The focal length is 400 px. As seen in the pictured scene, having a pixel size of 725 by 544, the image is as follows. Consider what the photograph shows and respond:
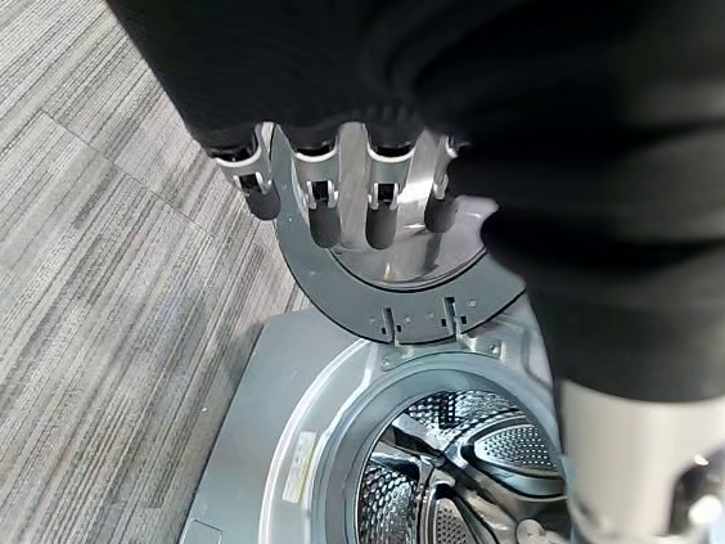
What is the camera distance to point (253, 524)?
20.36 inches

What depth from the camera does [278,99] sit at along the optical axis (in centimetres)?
8.0

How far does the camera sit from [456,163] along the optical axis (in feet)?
0.239

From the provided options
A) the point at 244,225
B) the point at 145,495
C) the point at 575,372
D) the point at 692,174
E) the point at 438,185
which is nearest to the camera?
the point at 692,174

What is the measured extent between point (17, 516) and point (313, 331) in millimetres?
447

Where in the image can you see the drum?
(455, 504)

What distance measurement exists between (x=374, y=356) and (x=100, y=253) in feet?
1.437

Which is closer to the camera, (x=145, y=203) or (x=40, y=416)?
(x=40, y=416)

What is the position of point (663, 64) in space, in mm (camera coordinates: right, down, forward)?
(34, -23, 46)

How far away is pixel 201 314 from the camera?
719 millimetres

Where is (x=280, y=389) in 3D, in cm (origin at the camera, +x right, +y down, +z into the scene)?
(-13.1, 18.9, 63.6)

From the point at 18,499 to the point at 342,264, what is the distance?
0.511 m

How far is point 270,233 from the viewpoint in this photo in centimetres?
88.2

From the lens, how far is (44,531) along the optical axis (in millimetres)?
494

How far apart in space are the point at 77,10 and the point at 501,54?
0.831m

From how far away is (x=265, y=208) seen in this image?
16.9 cm

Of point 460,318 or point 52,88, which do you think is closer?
point 460,318

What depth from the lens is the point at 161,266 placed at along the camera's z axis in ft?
2.213
